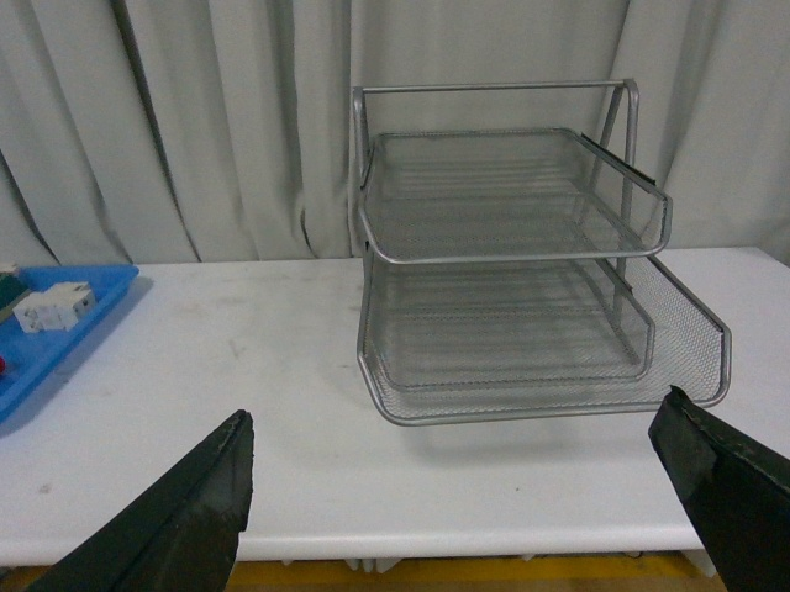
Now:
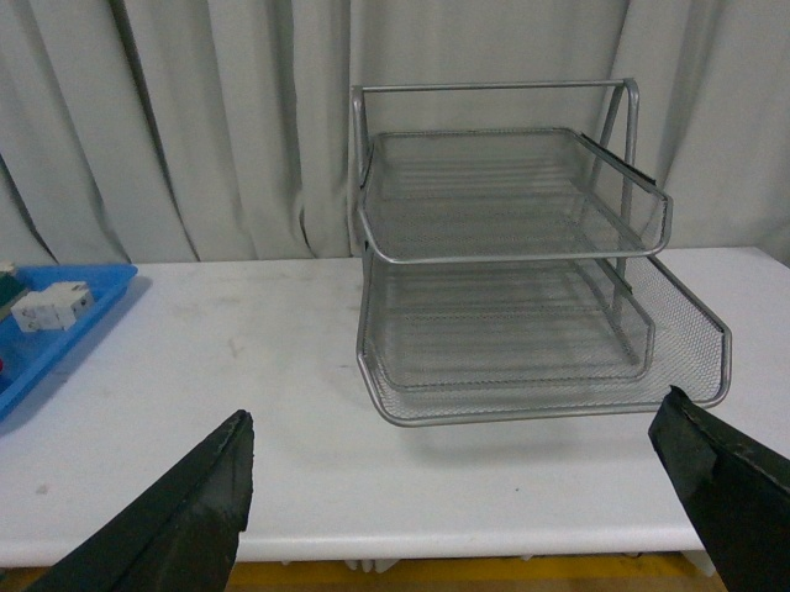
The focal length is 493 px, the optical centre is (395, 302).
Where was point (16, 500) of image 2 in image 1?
[18, 499]
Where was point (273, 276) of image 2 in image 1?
[274, 277]
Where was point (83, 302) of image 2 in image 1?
[85, 303]
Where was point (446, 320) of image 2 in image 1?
[446, 320]
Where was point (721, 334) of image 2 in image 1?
[720, 334]
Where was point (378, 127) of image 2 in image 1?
[379, 128]
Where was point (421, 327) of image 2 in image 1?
[422, 327]
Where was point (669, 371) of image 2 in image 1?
[669, 371]
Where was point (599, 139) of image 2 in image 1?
[599, 140]
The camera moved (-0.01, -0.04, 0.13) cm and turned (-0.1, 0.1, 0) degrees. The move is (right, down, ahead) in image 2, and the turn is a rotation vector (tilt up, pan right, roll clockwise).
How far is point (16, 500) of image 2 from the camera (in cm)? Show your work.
In image 1: (18, 499)
Lens distortion: small
Corrected for the turn = (18, 499) rotated by (0.1, -0.1, 0) degrees = (17, 498)
Disparity in y = 498 - 500 = -2 px, too small to triangulate
Depth by eye ≈ 39.9 cm
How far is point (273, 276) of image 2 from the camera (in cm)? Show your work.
In image 1: (274, 277)
Lens distortion: small
Corrected for the turn = (274, 277) rotated by (0.1, -0.1, 0) degrees = (273, 276)
Disparity in x = 273 - 273 = 0 px, too small to triangulate
Depth by eye ≈ 71.0 cm
